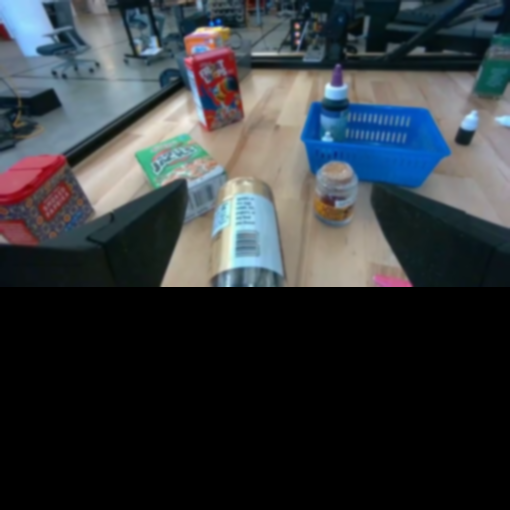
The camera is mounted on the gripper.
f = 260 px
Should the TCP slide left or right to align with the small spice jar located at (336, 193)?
right
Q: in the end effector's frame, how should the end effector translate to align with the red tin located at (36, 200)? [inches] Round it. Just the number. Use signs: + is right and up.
[-9, -3]
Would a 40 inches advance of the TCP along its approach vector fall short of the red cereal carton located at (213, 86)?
no
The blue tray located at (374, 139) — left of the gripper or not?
no
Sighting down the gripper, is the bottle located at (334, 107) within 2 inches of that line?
no
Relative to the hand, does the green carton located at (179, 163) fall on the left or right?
left
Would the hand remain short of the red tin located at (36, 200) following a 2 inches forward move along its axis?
yes
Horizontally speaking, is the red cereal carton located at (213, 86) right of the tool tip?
no
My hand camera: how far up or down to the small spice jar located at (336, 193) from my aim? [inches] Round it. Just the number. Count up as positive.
-4
